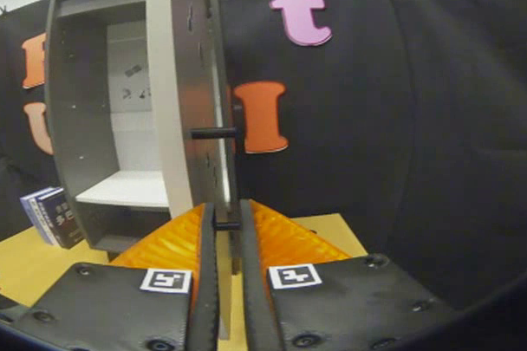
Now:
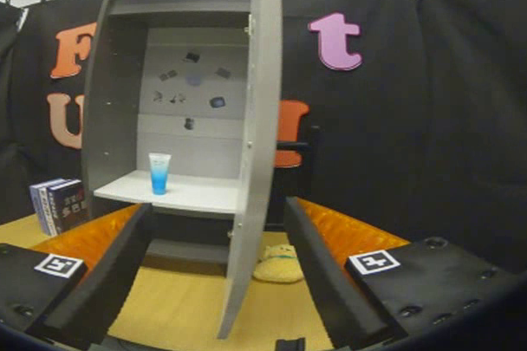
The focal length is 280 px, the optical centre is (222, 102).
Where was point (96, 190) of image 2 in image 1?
[78, 195]
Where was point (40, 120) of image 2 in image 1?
[22, 131]
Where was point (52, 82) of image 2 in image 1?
[26, 92]
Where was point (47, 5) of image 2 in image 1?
[9, 16]
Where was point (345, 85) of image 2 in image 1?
[318, 60]
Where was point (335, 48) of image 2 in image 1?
[302, 23]
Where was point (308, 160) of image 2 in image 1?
[292, 142]
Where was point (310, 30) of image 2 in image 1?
[273, 8]
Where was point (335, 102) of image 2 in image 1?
[311, 79]
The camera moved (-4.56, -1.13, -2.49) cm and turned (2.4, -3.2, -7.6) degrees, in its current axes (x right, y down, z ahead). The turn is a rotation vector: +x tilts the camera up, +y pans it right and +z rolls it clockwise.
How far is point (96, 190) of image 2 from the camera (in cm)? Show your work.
Match in image 1: (78, 195)
Lens distortion: too large to triangulate
Estimated depth ≈ 65.3 cm
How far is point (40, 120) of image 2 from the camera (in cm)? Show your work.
Match in image 1: (22, 131)
Lens distortion: too large to triangulate
Estimated depth ≈ 108.5 cm
